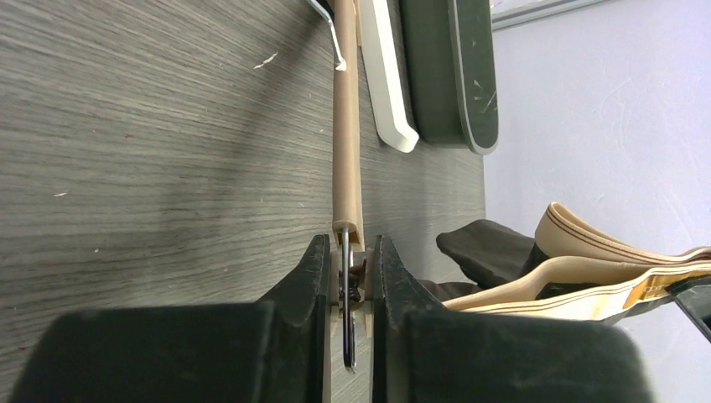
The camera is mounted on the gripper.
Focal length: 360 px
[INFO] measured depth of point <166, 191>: 15 centimetres
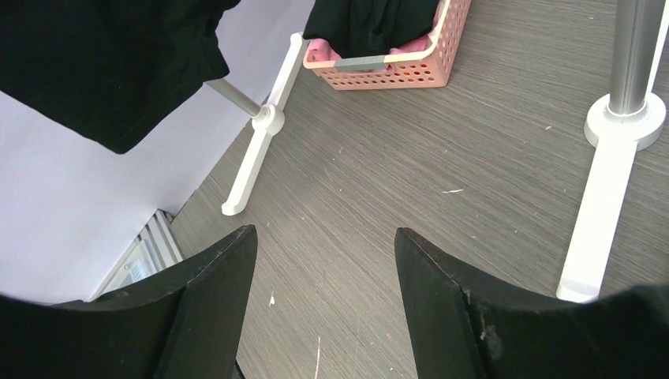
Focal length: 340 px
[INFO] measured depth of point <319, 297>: 46 centimetres
